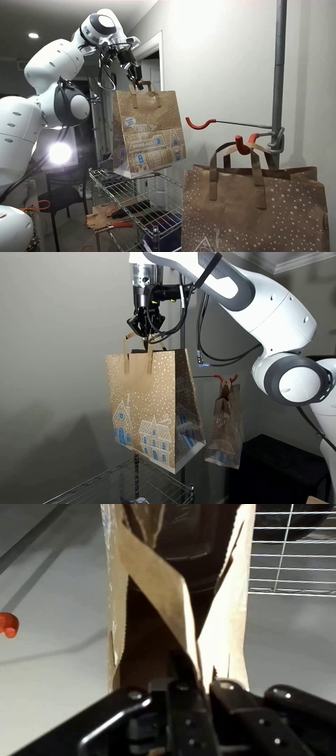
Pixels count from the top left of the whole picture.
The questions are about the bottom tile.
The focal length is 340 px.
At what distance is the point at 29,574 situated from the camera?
105.2 cm

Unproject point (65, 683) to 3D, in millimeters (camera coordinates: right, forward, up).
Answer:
(-228, 734, -119)

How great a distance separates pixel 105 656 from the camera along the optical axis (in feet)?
2.685

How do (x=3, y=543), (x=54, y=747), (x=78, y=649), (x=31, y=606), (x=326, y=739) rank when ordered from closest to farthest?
(x=54, y=747), (x=326, y=739), (x=78, y=649), (x=31, y=606), (x=3, y=543)

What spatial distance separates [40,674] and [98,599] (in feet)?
1.105

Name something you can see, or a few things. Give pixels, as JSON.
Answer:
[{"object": "paper handle", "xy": [158, 573]}]

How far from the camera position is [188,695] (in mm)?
123

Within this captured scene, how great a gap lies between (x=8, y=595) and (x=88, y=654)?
341 millimetres

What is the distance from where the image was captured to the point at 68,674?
75.5 centimetres

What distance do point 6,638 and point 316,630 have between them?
0.864 m

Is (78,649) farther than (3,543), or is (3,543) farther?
(3,543)

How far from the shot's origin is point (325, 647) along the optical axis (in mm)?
990

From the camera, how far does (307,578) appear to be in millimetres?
1207

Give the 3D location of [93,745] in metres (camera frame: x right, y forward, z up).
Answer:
(-0.023, 0.101, -0.035)

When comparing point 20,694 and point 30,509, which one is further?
point 30,509

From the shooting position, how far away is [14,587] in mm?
985

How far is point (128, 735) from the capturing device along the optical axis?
119mm

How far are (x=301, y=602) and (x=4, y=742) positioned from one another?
966 mm
